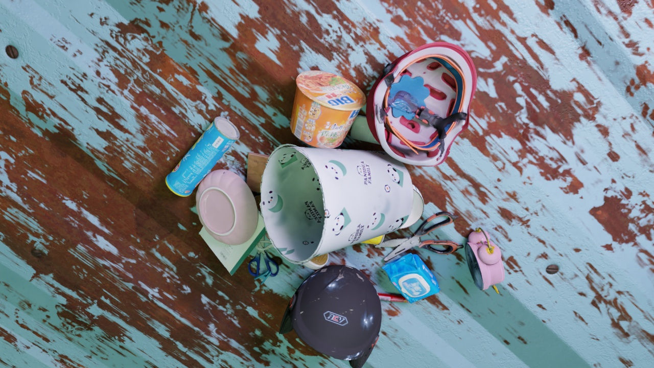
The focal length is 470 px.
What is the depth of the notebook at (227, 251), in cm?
117.0
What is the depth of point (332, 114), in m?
0.929
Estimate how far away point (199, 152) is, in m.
1.069
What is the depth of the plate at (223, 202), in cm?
113.5
